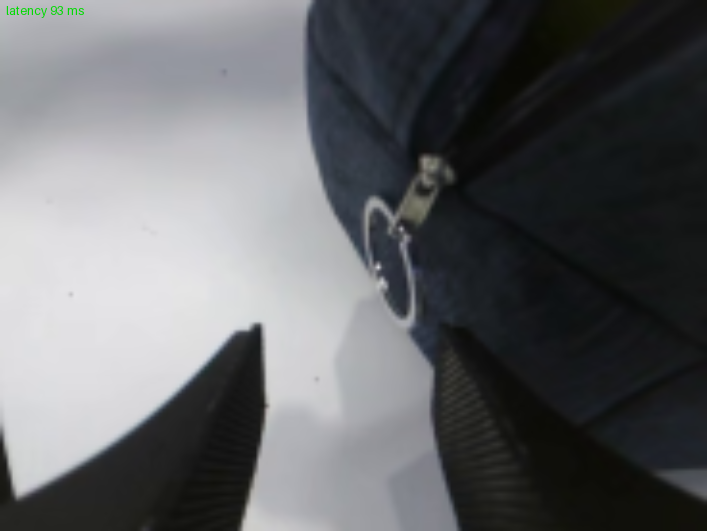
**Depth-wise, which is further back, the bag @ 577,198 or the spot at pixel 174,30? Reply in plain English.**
The spot at pixel 174,30 is the more distant one.

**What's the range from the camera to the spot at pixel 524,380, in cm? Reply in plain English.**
12.6 cm.

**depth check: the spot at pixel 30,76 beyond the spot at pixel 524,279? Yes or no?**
Yes

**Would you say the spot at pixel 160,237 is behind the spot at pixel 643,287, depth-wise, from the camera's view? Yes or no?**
Yes

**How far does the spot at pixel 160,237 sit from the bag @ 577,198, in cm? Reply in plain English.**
~14.3 cm

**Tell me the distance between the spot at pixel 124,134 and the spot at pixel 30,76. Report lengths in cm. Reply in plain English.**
4.7 cm or so.

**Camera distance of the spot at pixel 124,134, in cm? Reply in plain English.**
It's about 20.1 cm away.

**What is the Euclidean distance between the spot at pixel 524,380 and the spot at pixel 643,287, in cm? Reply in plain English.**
About 4.4 cm, straight-line.

